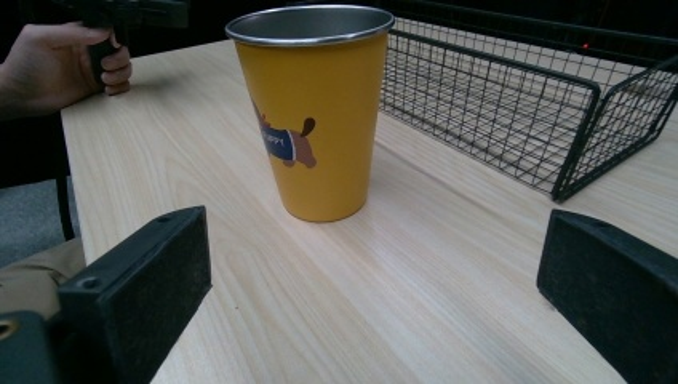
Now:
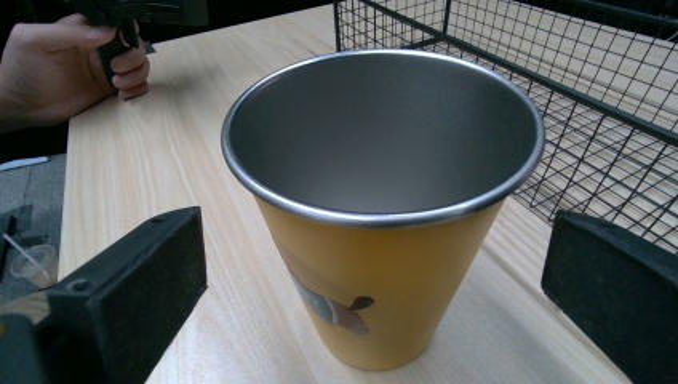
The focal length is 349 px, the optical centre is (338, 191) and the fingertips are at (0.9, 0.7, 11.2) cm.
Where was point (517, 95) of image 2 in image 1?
[385, 10]
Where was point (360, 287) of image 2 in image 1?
[306, 108]
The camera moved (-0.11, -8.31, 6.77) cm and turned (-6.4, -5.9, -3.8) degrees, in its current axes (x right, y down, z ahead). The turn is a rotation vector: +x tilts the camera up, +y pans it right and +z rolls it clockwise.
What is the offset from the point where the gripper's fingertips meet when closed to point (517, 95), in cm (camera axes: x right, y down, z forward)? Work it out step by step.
Match in image 1: (385, 10)
Lens distortion: small
With the camera's turn undone = (385, 10) rotated by (6.4, 5.9, 3.8) degrees = (441, -42)
Shift in y = -42 - 95 = -137 px
Pixels from centre = -42 - 191 = -233 px
Depth = (focal length · move down - pixels from centre · move ahead) / shift = (349 · (-8.31) - (-233) · 6.77) / (-137) = (-2900.19 - (-1577.41)) / (-137) = -1322.78 / (-137) = 9.7 cm
Right of the camera = (x - centre x) · depth / focal length = (517 - 338) · 9.7 / 349 = 5.0 cm
Down from the camera = (y - centre y) · depth / focal length = (95 - 191) · 9.7 / 349 = -2.7 cm
From the fingertips = (right, down, depth) - fingertips = (5.0, -2.7, 9.7) - (0.9, 0.7, 11.2) = (4.1, -3.4, -1.5) cm
Would the fingertips close on that exact spot? no
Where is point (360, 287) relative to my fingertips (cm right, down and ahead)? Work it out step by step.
Match in image 1: (306, 108)
Lens distortion: small
With the camera's turn undone = (306, 108) rotated by (6.4, 5.9, 3.8) degrees = (349, 65)
Shift in y = 65 - 287 = -222 px
Pixels from centre = 65 - 191 = -126 px
Depth = (focal length · move down - pixels from centre · move ahead) / shift = (349 · (-8.31) - (-126) · 6.77) / (-222) = (-2900.19 - (-853.02)) / (-222) = -2047.17 / (-222) = 9.2 cm
Right of the camera = (x - centre x) · depth / focal length = (360 - 338) · 9.2 / 349 = 0.6 cm
Down from the camera = (y - centre y) · depth / focal length = (287 - 191) · 9.2 / 349 = 2.5 cm
From the fingertips = (right, down, depth) - fingertips = (0.6, 2.5, 9.2) - (0.9, 0.7, 11.2) = (-0.3, 1.8, -2.0) cm
Would the fingertips close on that exact spot? maybe
